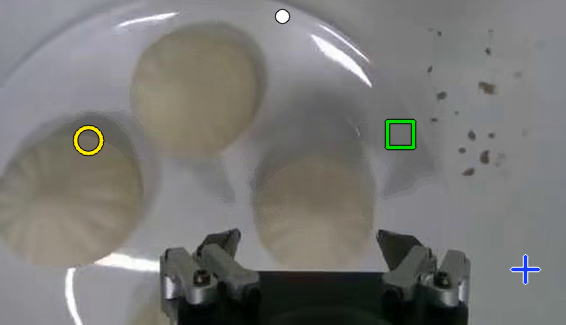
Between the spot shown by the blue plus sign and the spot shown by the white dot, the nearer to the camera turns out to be the spot shown by the white dot.
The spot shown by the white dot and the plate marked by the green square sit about 5 inches from each other.
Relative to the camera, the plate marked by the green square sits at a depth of 10 inches.
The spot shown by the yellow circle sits 9 inches from the camera.
